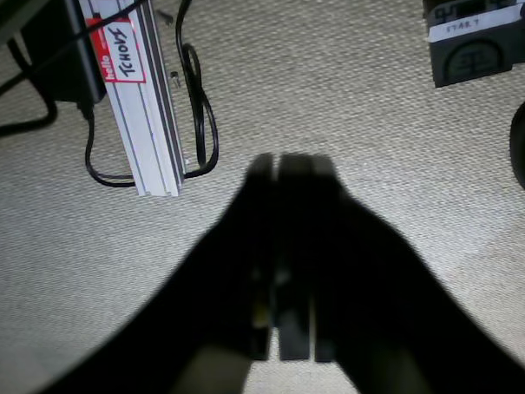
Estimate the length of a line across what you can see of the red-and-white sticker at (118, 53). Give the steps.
True span ≈ 5.1 cm
Edge pixels: (97, 59), (139, 49)
Span in pixels = √((139 - 97)² + (59 - 49)²) = 43 px
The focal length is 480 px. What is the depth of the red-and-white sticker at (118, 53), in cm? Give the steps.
Depth = focal length × true span / span in pixels = 480 × 5.1 / 43 = 56.9 cm
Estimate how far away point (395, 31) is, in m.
0.622
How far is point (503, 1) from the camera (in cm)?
52.8
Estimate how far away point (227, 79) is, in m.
0.672
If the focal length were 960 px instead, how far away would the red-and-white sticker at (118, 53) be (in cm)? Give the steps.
Depth = focal length × true span / span in pixels = 960 × 5.1 / 43 = 113.9 cm
